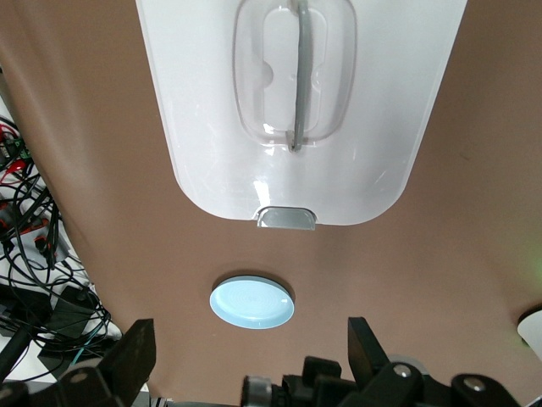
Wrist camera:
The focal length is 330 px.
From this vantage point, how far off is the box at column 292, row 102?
roughly 281 mm
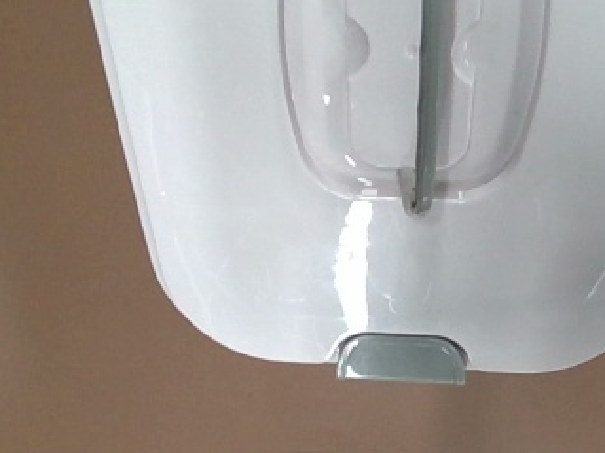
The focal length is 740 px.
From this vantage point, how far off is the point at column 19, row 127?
roughly 504 mm
